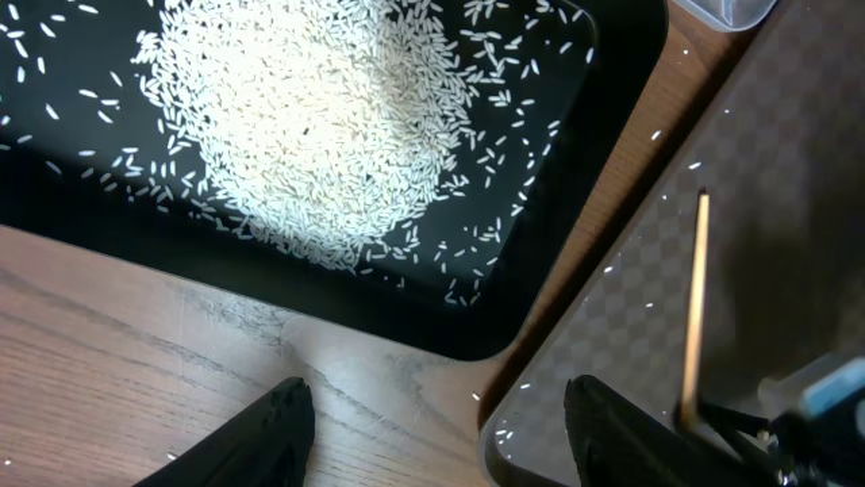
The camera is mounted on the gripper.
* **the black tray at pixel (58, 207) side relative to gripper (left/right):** left
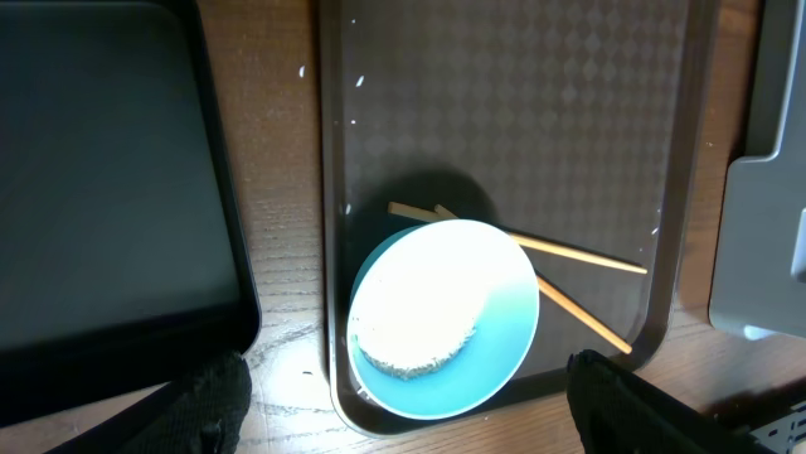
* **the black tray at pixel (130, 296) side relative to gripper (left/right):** left
